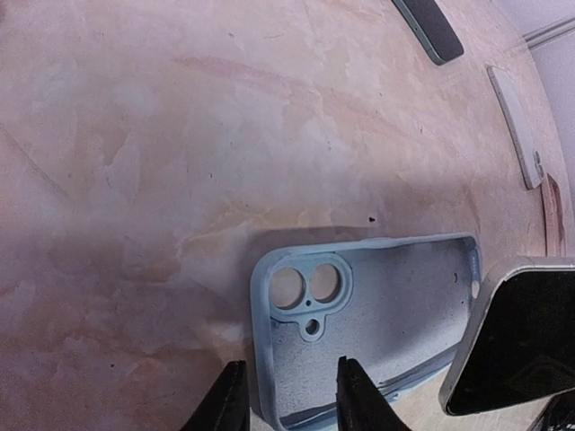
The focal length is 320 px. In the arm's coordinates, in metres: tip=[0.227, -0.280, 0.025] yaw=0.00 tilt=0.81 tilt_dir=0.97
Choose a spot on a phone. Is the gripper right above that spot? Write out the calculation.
Phone: at (514, 359)
Going straight down, the gripper lands at: (272, 363)
Offset right in the picture ≈ 0.067 m
Offset up in the picture ≈ -0.005 m
Picture right, in the arm's axes = (cos(yaw), sin(yaw)) = (cos(0.00), sin(0.00)) = (1.000, 0.000)
Picture up, in the arm's axes = (-sin(yaw), cos(yaw)) = (0.000, 1.000)
Move = offset right × picture right + offset up × picture up = 0.067 × (1.000, 0.000) + (-0.005) × (0.000, 1.000) = (0.067, -0.005) m
Target = tip + move = (0.227, -0.280) + (0.067, -0.005) = (0.294, -0.285) m
Distance to move = √(0.067² + (-0.005)²) = 0.067 m
Lined up (within 0.02 m)? 0.067 ≥ 0.02, so no
